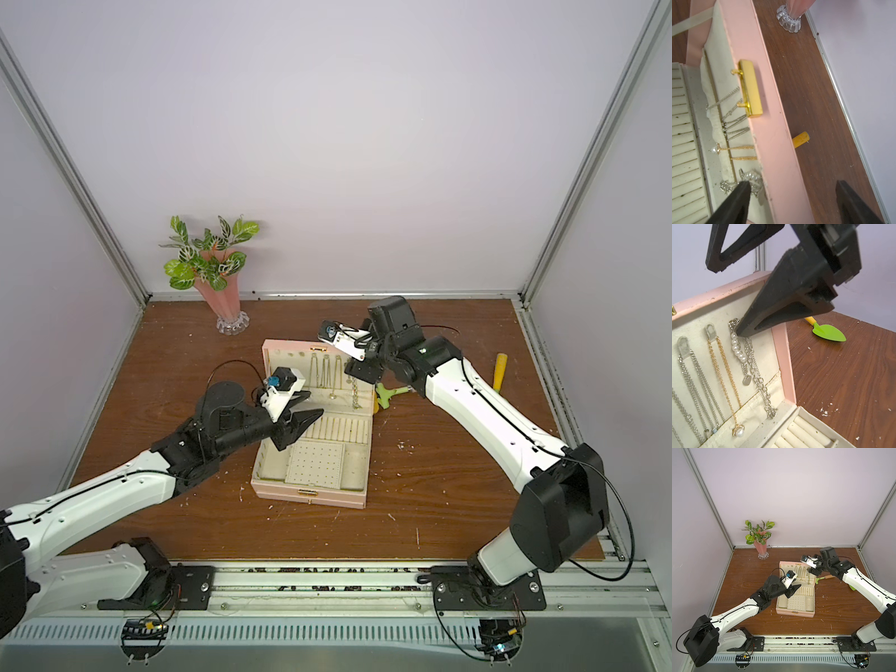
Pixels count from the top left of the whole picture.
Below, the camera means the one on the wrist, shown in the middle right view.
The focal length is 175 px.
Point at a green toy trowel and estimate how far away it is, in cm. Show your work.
Pixel: (829, 333)
Edge pixels: (809, 324), (845, 340)
Size in the image = sqrt((845 - 809)**2 + (340 - 324)**2) = 39 px
Physical size ~ 11.4 cm
Depth = focal length * physical size / size in the image = 175 * 11.4 / 39 = 51.2 cm
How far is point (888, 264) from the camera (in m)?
0.516
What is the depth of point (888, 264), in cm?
51.5
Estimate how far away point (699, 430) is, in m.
0.194
